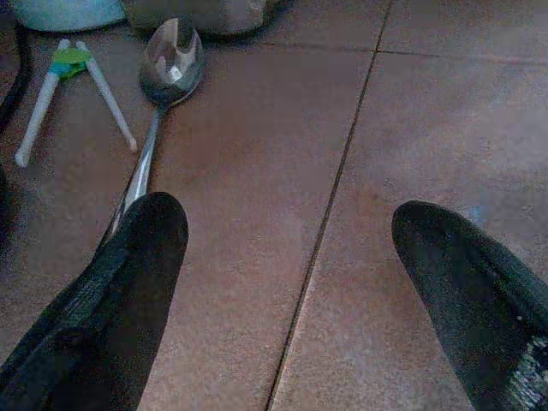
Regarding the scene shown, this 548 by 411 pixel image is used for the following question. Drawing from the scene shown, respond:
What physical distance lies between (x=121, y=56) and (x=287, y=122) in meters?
0.144

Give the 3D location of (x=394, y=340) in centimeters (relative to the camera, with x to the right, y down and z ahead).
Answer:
(3.9, 4.4, 11.3)

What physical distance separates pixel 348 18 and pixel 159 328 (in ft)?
0.848

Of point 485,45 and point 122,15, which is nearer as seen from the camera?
point 485,45

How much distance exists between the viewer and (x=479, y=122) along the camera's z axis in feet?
0.573

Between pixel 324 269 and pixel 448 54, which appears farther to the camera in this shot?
pixel 448 54

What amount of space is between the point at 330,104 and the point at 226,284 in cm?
12.0

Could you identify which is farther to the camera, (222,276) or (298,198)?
(298,198)

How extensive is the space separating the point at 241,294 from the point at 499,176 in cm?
12.3

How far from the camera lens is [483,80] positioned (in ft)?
0.644

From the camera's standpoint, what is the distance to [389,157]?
165 mm

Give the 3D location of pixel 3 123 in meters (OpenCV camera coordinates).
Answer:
(-0.165, -0.050, 0.209)

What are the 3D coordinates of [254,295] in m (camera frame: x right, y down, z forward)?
(-0.008, 0.033, 0.128)

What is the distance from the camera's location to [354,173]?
0.161 m

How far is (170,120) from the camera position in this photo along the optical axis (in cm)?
19.8

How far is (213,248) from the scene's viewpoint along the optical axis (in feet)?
0.467

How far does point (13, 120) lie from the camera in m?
0.212

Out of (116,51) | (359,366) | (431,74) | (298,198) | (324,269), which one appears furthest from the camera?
(116,51)

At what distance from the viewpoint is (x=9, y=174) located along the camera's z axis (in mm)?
181

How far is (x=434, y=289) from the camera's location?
84 mm

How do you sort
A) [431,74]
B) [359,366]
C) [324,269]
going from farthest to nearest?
[431,74]
[324,269]
[359,366]

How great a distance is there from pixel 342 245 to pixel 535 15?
0.762ft

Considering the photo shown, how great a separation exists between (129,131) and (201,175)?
58 millimetres
